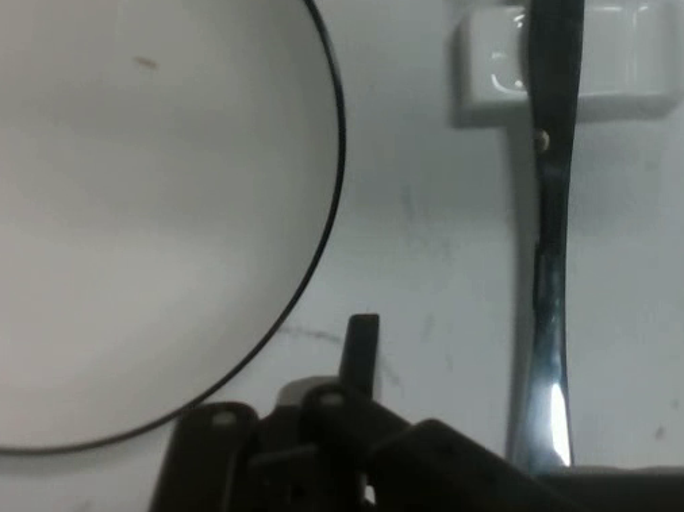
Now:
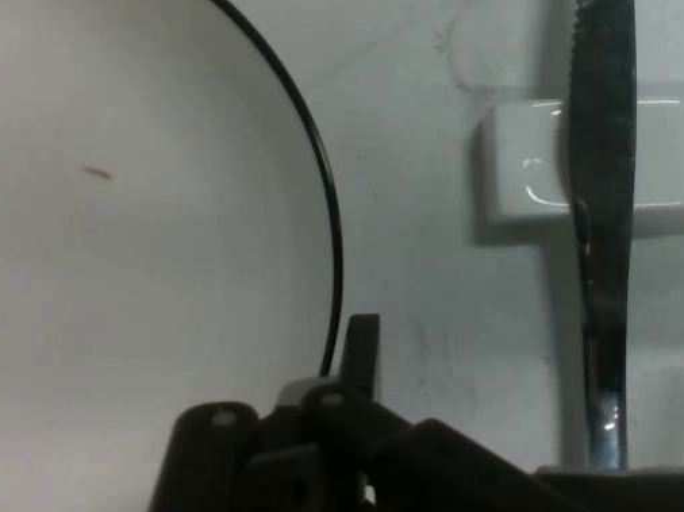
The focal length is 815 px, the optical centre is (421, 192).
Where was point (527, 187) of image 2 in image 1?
[494, 77]
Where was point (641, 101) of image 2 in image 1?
[589, 8]
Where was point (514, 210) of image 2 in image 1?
[483, 97]
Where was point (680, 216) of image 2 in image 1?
[617, 104]
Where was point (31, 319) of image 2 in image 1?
[91, 181]
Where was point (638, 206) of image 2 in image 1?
[582, 95]
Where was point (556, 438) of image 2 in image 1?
[512, 279]
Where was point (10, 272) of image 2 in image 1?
[72, 142]
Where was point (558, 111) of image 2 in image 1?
[522, 15]
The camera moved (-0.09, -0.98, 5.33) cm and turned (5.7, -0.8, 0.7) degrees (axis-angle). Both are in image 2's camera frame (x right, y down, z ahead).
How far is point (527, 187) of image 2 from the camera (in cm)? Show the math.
In image 1: (494, 77)
Lens distortion: small
Without the rotation = (494, 77) rotated by (-5.7, 0.8, -0.7) degrees = (504, 158)
Disparity in y = 158 − 187 = -29 px
Pixels from centre = 158 − 192 = -34 px
Depth = (focal length × move down − pixels from centre × move ahead) / disparity = (815 × (-0.98) − (-34) × 5.33) / (-29) = (-798.7 − (-181.22)) / (-29) = -617.48 / (-29) = 21.3 cm
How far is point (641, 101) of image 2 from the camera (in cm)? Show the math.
In image 1: (589, 8)
Lens distortion: small
Without the rotation = (589, 8) rotated by (-5.7, 0.8, -0.7) degrees = (596, 89)
Disparity in x = 596 − 641 = -45 px
Pixels from centre = 596 − 421 = 175 px
Depth = (focal length × move right − pixels from centre × move ahead) / disparity = (815 × (-0.09) − 175 × 5.33) / (-45) = (-73.35 − 932.75) / (-45) = -1006.1 / (-45) = 22.4 cm
